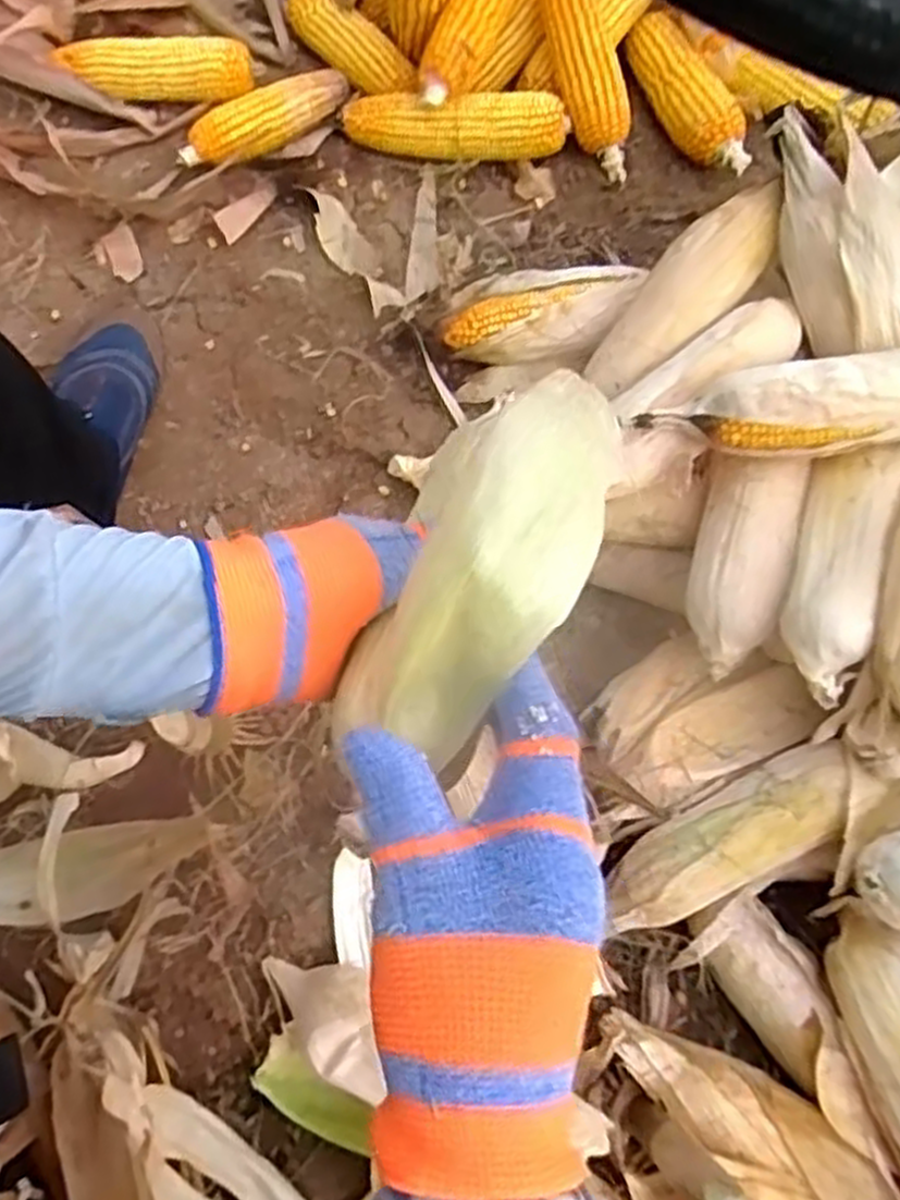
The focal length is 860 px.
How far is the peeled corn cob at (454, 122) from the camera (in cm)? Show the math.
Opposite edges: (343, 130), (570, 125)
Real size ~ 21.6 cm
Size in the image = sqrt((570 - 343)**2 + (130 - 125)**2) = 227 px
Depth = focal length * real size / size in the image = 860 * 21.6 / 227 = 81.8 cm
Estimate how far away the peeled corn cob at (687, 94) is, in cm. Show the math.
Opposite edges: (631, 28), (744, 172)
Real size ~ 17.2 cm
Size in the image = sqrt((744 - 631)**2 + (172 - 28)**2) = 183 px
Depth = focal length * real size / size in the image = 860 * 17.2 / 183 = 80.8 cm
